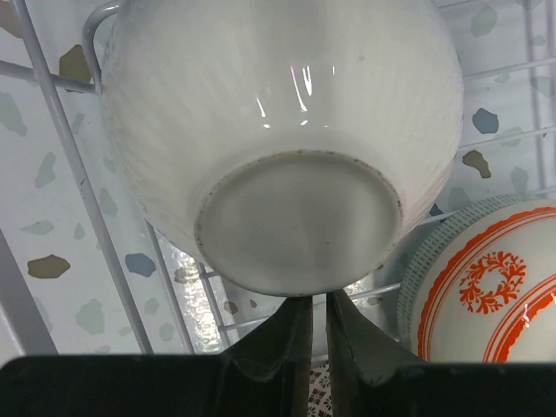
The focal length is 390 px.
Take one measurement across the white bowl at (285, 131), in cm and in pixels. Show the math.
True size ≈ 9.6 cm
Edge pixels: (114, 147), (456, 147)
Size in pixels = 456 − 114 = 342 px
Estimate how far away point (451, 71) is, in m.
0.105
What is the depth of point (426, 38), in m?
0.097
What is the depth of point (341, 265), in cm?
11.0
